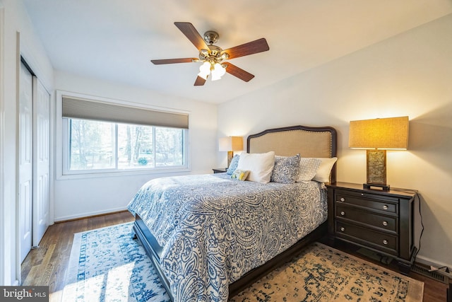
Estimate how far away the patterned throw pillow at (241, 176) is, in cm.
255.9
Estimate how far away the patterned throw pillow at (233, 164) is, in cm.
309.0
